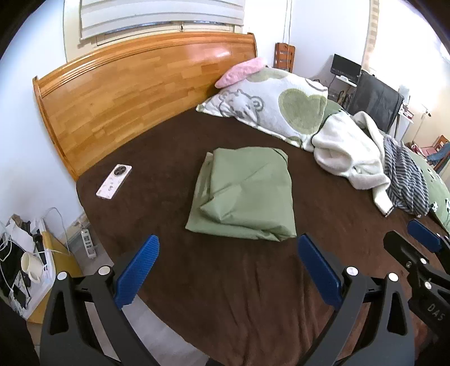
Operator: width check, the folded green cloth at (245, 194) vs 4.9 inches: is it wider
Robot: Yes
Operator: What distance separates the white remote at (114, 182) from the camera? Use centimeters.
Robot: 51.7 centimeters
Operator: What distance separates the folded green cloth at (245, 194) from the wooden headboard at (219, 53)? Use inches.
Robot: 37.5 inches
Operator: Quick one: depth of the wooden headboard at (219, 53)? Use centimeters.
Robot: 85.5 centimeters
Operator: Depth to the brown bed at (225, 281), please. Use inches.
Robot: 14.0 inches
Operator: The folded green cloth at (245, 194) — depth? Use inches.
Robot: 17.8 inches
